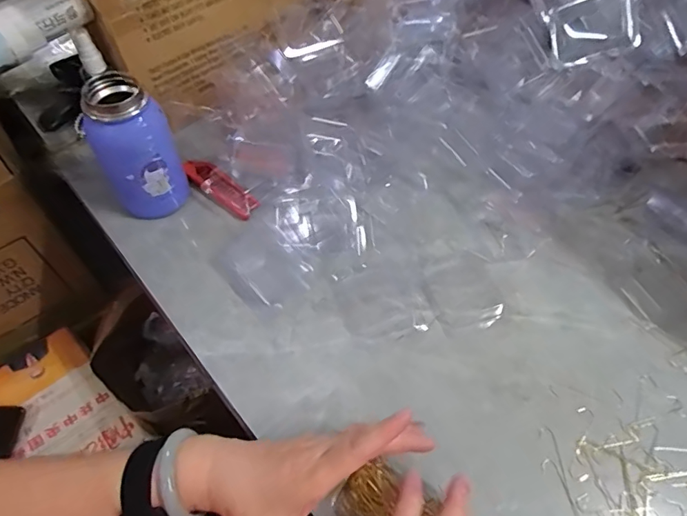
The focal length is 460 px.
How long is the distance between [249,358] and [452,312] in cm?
20.2

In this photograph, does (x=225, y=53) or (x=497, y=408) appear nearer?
(x=497, y=408)

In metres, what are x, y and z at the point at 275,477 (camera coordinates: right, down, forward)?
(-0.047, 0.151, 0.319)

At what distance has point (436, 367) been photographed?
0.43m

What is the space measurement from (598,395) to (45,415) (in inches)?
27.94

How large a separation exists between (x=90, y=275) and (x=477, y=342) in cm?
61.2

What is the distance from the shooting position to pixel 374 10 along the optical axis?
21.93 inches

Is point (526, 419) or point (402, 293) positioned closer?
point (526, 419)

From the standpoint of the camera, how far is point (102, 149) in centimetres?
43.8

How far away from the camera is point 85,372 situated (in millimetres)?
701

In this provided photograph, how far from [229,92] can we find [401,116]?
0.24 meters

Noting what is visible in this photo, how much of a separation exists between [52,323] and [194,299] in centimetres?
45.3

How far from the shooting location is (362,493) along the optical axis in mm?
347

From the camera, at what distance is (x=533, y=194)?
0.53 m

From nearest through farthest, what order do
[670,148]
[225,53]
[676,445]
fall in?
1. [676,445]
2. [670,148]
3. [225,53]

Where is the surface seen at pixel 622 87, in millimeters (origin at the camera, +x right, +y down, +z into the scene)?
(341, -208, 564)

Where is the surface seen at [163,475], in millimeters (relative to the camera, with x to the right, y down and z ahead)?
(-130, 157, 333)

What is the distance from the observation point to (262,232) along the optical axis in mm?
493

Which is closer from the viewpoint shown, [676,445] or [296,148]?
[676,445]

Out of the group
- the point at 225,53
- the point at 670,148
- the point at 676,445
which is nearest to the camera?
the point at 676,445

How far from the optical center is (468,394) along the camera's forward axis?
1.358 feet

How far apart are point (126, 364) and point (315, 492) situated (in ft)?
1.92

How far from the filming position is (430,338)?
0.44 m
